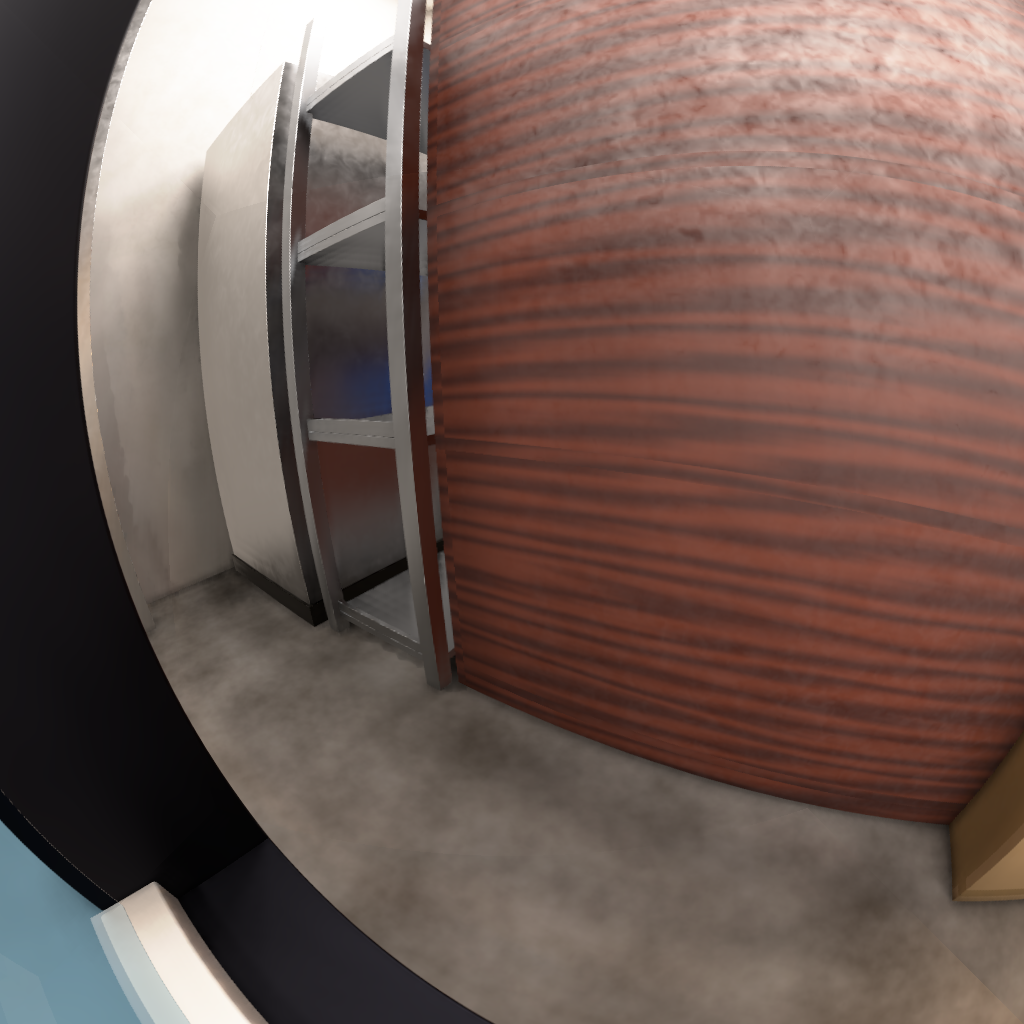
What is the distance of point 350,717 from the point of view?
0.959 metres

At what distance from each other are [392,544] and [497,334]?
1.058m

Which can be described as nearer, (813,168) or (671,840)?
(813,168)

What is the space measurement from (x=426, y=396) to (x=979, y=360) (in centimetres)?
161.9

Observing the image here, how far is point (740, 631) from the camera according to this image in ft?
2.080

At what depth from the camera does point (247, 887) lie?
133 millimetres

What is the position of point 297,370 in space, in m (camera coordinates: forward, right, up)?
(1.036, -0.575, 0.379)

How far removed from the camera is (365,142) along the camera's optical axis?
106.5 cm

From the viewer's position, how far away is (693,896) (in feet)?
1.637

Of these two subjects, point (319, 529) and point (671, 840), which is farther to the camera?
point (319, 529)

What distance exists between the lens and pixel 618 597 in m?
0.750

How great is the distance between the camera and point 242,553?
1.602 m

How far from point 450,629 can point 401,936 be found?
835mm

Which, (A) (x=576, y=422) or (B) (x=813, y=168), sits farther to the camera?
(A) (x=576, y=422)

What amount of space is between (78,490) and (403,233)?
0.817 m

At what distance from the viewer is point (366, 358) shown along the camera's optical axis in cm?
133.8

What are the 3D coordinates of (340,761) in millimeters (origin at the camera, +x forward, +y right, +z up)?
(823, -386, -561)

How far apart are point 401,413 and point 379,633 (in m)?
0.674

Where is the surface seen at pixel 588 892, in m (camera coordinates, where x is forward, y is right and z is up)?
(0.541, 0.131, -0.649)

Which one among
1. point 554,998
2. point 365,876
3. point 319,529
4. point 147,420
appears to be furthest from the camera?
point 147,420

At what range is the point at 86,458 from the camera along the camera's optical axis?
0.307 feet

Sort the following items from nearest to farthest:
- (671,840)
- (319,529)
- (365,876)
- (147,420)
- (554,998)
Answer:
(554,998) → (365,876) → (671,840) → (319,529) → (147,420)

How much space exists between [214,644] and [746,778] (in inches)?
61.59
